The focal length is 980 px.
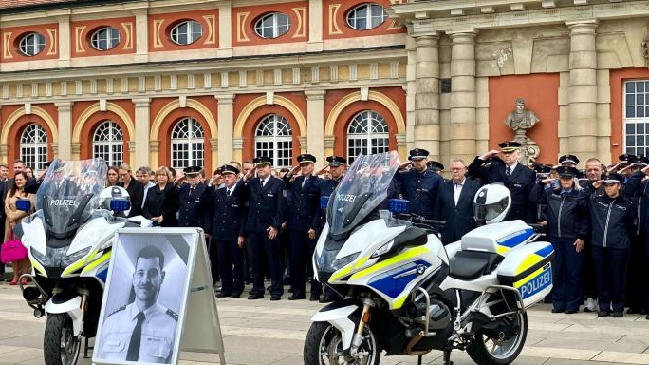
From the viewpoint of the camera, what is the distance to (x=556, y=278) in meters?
13.3

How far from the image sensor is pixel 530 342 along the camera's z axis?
33.4 feet

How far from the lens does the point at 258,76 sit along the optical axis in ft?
95.3

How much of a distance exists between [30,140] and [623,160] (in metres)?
23.8

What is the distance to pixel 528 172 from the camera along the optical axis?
14000 millimetres

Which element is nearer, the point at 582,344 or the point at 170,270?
the point at 170,270

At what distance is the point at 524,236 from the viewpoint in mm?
8858

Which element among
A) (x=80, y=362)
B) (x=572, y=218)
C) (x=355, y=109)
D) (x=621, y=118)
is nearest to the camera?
(x=80, y=362)

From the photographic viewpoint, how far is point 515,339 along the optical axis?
29.2 ft

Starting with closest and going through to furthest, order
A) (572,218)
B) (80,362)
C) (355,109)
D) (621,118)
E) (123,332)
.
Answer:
1. (123,332)
2. (80,362)
3. (572,218)
4. (621,118)
5. (355,109)

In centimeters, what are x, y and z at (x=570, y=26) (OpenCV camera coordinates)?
(579, -367, 2299)

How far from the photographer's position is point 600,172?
13581mm

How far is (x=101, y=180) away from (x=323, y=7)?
19.6 m

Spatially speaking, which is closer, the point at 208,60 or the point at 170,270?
the point at 170,270

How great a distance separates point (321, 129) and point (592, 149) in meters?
8.25

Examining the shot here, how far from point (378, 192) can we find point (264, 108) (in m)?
21.8

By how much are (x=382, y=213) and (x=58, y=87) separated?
86.0 ft

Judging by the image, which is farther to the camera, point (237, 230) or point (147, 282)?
point (237, 230)

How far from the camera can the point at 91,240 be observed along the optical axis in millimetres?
8628

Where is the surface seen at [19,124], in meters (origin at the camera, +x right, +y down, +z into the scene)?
(-10.32, -1.94, 33.06)

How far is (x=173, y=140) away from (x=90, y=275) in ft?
74.4

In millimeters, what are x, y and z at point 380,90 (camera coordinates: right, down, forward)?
(1553, -2562, 27357)

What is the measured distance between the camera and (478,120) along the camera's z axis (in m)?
24.5
